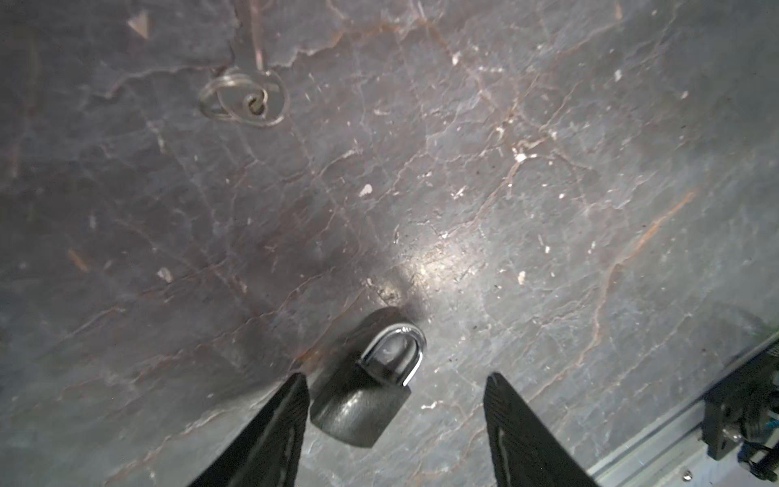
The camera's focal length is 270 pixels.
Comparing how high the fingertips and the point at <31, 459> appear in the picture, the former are higher.
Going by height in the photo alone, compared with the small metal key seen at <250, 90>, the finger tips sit lower.
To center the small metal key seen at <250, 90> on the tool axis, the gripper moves 2 inches to the left and 3 inches up.
